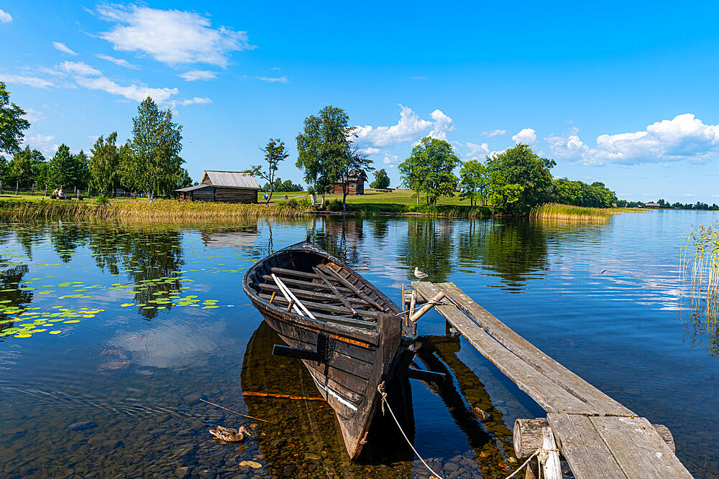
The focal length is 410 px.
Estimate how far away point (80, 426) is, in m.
5.238
